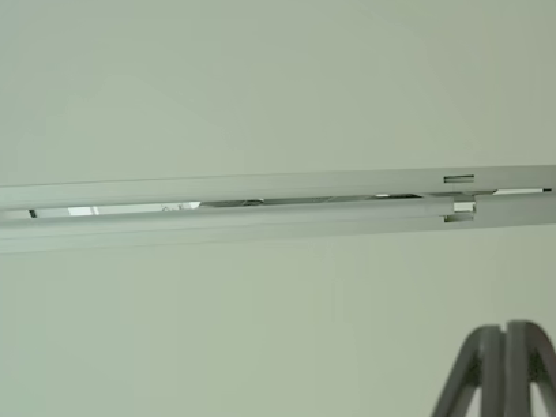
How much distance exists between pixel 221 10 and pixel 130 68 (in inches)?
4.72

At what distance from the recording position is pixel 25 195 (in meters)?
0.888

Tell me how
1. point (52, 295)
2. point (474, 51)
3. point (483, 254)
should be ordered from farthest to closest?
point (52, 295) → point (483, 254) → point (474, 51)

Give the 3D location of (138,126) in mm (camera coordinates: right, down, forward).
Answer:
(-143, -87, 823)

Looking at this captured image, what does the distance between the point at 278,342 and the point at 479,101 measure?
1.355ft

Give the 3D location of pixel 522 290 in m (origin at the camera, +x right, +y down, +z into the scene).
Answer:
(0.305, 0.102, 0.811)

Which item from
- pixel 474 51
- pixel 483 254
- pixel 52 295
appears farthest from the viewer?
pixel 52 295

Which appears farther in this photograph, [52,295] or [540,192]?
[52,295]

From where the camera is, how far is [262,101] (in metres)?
0.781

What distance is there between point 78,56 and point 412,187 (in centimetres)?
37.2

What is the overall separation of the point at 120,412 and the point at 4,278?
23.4 centimetres

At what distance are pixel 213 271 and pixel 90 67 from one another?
10.28 inches

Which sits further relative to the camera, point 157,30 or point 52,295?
point 52,295

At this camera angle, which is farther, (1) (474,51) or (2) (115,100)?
(2) (115,100)

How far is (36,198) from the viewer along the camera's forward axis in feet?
2.905

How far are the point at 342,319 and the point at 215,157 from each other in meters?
0.254

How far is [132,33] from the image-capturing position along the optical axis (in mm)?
780

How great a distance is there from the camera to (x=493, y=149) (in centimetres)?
74.3

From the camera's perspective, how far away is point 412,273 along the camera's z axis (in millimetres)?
830

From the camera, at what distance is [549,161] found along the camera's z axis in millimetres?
732

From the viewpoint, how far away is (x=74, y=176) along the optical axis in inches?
34.12

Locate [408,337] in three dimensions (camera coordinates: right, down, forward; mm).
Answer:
(168, 170, 873)

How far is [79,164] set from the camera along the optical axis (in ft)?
2.813
